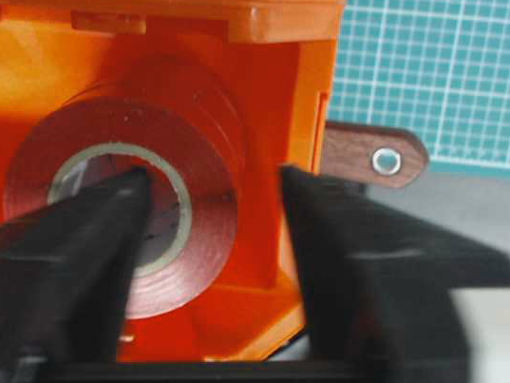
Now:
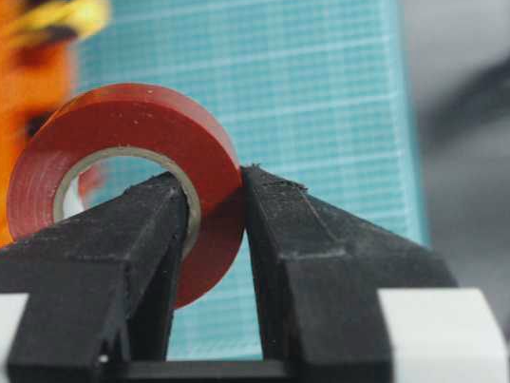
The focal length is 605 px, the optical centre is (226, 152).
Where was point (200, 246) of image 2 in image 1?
moved
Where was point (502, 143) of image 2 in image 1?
out of view
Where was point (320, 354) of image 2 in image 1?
on the gripper
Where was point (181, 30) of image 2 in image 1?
out of view
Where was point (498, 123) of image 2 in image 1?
out of view
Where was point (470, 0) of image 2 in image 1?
out of view
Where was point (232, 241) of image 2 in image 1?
moved
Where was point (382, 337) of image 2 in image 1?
on the gripper
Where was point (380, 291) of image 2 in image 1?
on the gripper
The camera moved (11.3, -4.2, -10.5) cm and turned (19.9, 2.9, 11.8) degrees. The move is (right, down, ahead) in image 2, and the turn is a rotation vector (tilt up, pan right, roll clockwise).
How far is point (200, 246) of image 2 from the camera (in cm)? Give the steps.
Match in image 1: it moved, so can't triangulate
Depth by eye ≈ 14.9 cm
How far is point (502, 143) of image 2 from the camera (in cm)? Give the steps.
Match in image 1: out of view, so can't triangulate
Depth by eye ≈ 52.1 cm
